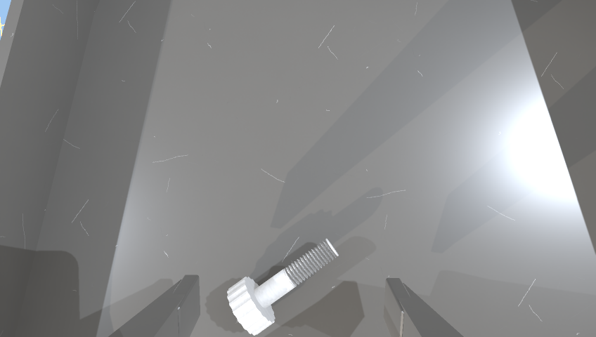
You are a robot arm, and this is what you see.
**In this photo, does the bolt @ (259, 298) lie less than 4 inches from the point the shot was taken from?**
No.

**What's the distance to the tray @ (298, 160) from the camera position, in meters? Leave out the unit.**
0.149

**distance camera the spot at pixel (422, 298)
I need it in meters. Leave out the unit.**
0.139

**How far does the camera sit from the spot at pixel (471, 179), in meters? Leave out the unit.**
0.143

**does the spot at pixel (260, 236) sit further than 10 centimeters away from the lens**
Yes.

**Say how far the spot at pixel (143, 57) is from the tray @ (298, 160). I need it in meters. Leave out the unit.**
0.082

